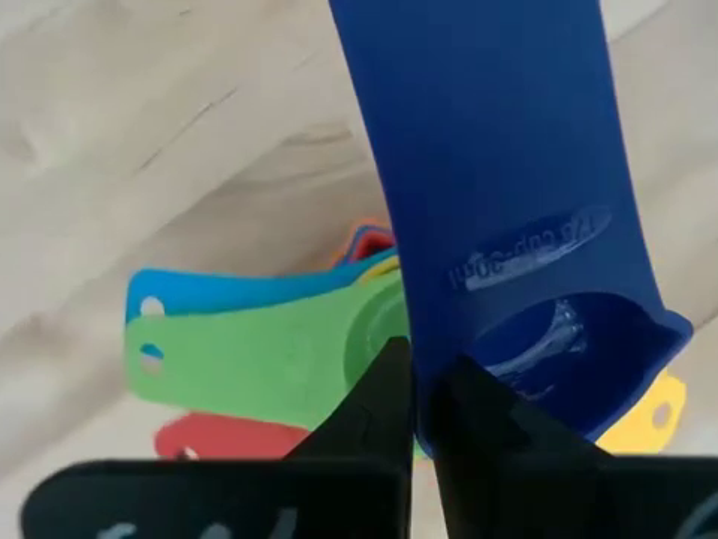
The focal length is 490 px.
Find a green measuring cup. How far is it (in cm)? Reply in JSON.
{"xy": [268, 364], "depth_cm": 15.1}
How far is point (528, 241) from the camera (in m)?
0.086
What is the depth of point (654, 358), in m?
0.103
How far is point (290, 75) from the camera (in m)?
0.211
